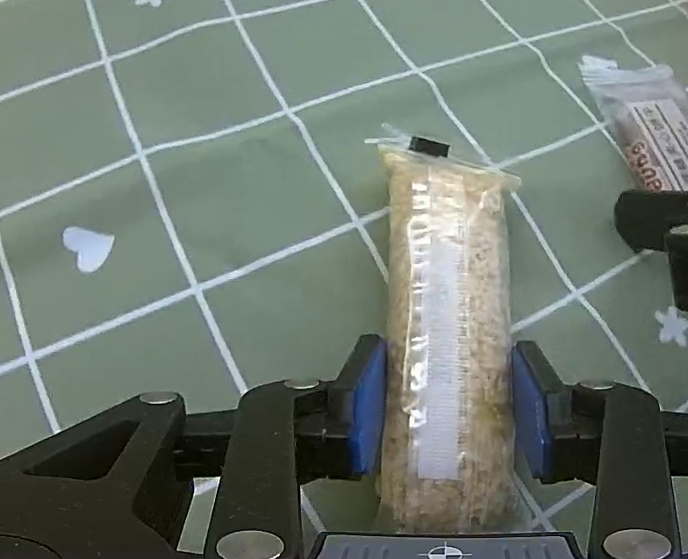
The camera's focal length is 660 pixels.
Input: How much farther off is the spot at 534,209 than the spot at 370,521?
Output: ~5.5 cm.
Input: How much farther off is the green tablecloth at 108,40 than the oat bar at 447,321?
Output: ~6.4 cm.
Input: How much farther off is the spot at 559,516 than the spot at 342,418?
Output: ~5.0 cm.
